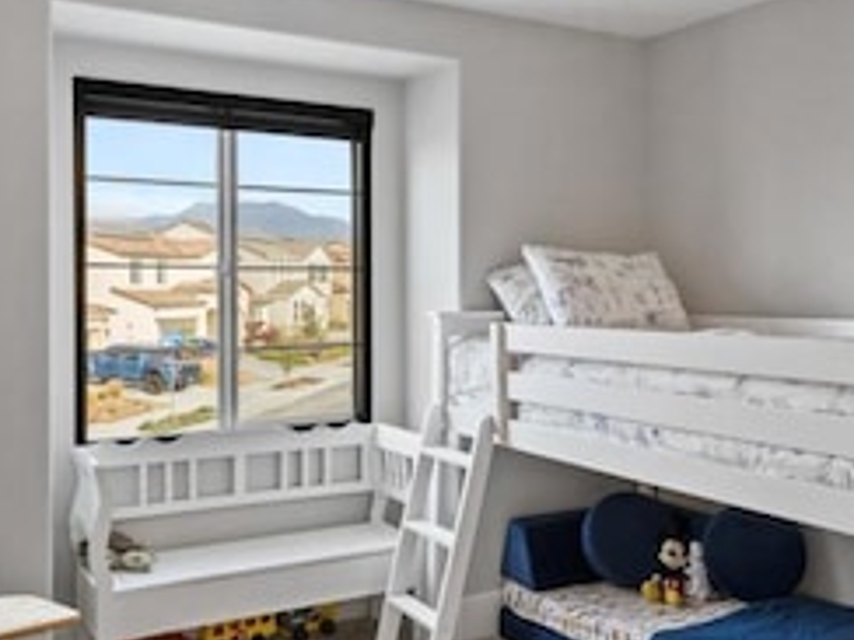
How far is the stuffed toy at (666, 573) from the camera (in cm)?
389.1
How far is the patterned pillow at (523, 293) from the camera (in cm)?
401.6
